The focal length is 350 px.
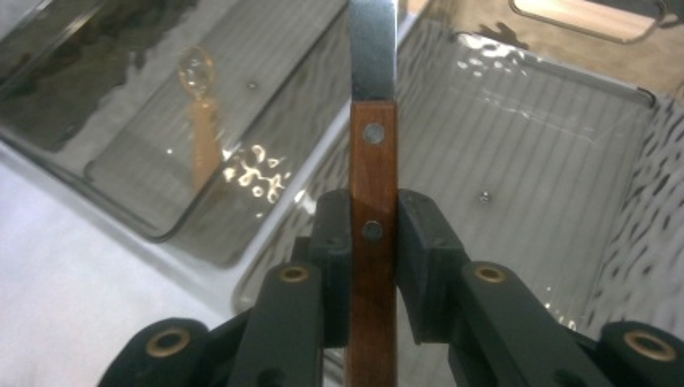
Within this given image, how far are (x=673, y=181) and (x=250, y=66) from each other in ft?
0.94

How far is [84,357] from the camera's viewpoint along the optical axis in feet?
0.70

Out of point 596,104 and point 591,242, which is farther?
point 596,104

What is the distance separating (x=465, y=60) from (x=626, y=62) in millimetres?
105

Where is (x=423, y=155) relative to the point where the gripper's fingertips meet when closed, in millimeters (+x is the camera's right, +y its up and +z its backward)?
(48, 33, -130)

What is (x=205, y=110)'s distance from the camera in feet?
0.87

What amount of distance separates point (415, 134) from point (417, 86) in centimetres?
3.9

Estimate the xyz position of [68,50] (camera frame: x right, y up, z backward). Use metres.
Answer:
(-0.174, 0.091, -0.222)

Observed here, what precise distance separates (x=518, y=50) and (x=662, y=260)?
17.9 cm

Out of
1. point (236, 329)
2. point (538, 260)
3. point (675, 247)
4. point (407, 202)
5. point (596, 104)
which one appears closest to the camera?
point (236, 329)

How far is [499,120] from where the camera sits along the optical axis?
0.25m

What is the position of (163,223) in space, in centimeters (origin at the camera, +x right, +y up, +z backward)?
(-12.3, -2.1, -24.2)

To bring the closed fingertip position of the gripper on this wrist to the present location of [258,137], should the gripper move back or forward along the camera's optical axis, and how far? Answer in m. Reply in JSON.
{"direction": "forward", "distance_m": 0.070}

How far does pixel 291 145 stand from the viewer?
22.0 cm

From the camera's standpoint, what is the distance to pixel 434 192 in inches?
9.10

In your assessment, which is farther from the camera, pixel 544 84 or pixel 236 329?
pixel 544 84

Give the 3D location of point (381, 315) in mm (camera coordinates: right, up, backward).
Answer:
(10, -30, -86)

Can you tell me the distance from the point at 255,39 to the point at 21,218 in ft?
0.74

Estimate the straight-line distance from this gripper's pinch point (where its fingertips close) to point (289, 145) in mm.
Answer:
118

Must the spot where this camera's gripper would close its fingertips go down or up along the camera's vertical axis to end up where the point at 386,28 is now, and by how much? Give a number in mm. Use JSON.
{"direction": "up", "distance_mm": 48}

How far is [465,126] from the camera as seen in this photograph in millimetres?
248

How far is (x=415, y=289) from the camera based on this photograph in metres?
0.07

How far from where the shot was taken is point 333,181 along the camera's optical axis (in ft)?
0.59

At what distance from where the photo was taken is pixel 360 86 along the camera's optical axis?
85 millimetres

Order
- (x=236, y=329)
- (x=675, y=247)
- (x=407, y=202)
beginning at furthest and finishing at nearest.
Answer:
(x=675, y=247)
(x=407, y=202)
(x=236, y=329)

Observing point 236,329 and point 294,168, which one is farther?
point 294,168

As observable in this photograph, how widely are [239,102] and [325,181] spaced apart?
5.62 inches
